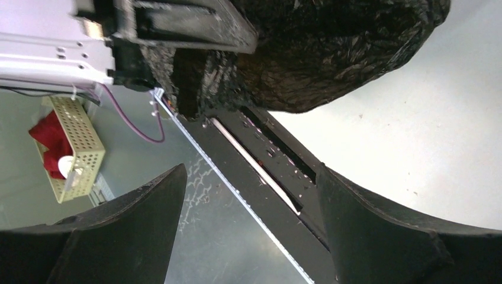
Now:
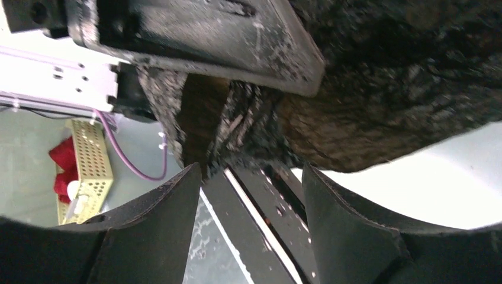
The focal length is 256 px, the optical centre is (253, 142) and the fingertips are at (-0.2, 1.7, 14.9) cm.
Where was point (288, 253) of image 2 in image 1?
[279, 184]
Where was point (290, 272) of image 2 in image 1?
[282, 197]
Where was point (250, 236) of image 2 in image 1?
[247, 177]
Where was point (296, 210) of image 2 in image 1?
[284, 151]
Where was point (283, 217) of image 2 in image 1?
[273, 157]
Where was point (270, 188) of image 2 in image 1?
[260, 136]
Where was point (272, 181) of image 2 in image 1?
[262, 131]
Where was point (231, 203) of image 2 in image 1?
[228, 153]
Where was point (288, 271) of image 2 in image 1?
[281, 197]
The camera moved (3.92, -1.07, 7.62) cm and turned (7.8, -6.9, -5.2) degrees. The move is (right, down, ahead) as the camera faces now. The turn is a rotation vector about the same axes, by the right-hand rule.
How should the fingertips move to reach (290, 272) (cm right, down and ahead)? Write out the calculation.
Match in image 1: (282, 197)
Lens distortion: small
Corrected for the turn = (282, 197) rotated by (-7.8, 6.9, 5.2) degrees = (309, 240)
Shift in y = 240 - 272 = -32 px
Pixels from centre = 240 - 142 = 98 px
Depth = (focal length * move down - pixels from centre * move ahead) / shift = (256 * (-1.07) - 98 * 7.62) / (-32) = (-273.92 - 746.76) / (-32) = -1020.68 / (-32) = 31.9 cm
Right of the camera: about 4.7 cm
Down from the camera: about 16.4 cm
From the fingertips = (right, down, depth) - fingertips = (4.7, 16.4, 31.9) - (-0.2, 1.7, 14.9) = (4.9, 14.7, 17.0) cm
Between the fingers? no
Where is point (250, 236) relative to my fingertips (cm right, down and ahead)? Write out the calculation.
Match in image 1: (247, 177)
Lens distortion: small
Corrected for the turn = (247, 177) rotated by (-7.8, 6.9, 5.2) degrees = (273, 214)
Shift in x = 273 - 250 = 23 px
Pixels from centre = 273 - 253 = 20 px
Depth = (focal length * move right - pixels from centre * move ahead) / shift = (256 * 3.92 - 20 * 7.62) / 23 = (1003.52 - 152.4) / 23 = 851.12 / 23 = 37.0 cm
Right of the camera: about -0.4 cm
Down from the camera: about 13.7 cm
From the fingertips = (right, down, depth) - fingertips = (-0.4, 13.7, 37.0) - (-0.2, 1.7, 14.9) = (-0.2, 12.0, 22.1) cm
Between the fingers? no
